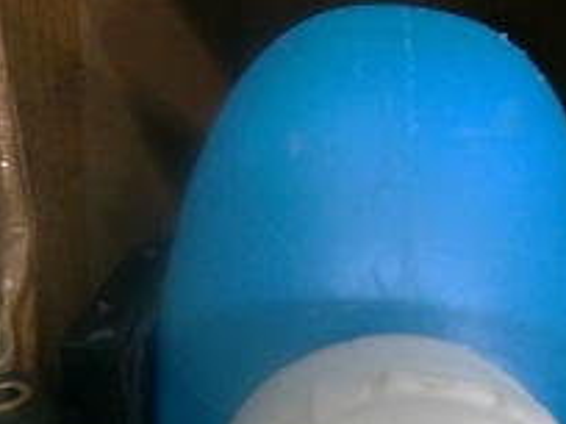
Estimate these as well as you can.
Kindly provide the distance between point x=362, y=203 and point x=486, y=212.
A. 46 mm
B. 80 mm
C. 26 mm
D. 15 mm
D. 15 mm
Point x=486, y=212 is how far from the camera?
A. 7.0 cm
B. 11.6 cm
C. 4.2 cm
A. 7.0 cm
